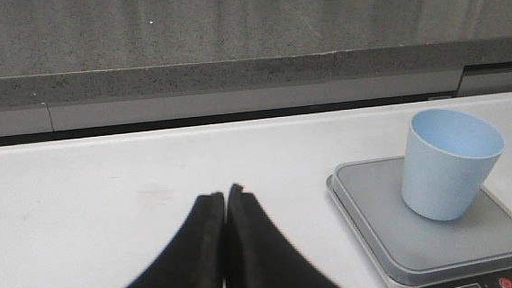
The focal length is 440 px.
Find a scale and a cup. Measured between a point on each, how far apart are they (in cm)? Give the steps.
Scale: pixel (446, 270), depth ≈ 36.6 cm
Cup: pixel (453, 174), depth ≈ 36.6 cm
Difference across the image ≈ 7.9 cm
Depth difference = 36.6 - 36.6 = 0.0 cm
Total distance = √(difference across the image² + depth difference²) = √(7.9² + 0.0²) = 7.9 cm
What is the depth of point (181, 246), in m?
0.091
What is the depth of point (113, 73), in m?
0.540
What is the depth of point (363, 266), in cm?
41.0
